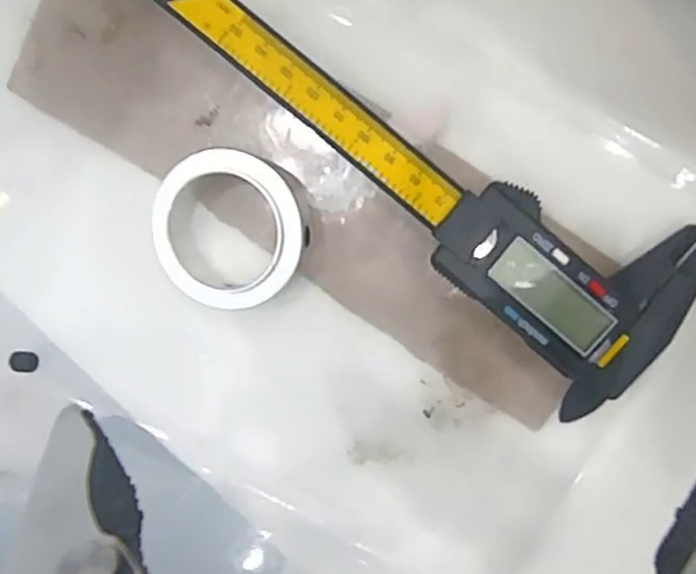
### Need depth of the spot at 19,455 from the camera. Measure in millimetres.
Approx. 219 mm

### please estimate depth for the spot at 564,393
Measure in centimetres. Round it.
Approx. 20 cm

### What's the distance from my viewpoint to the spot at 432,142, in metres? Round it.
Approx. 0.20 m

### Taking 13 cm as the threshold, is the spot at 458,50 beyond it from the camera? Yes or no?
Yes

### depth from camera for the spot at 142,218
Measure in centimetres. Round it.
Approx. 22 cm

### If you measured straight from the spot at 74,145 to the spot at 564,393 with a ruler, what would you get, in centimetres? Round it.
Approx. 19 cm

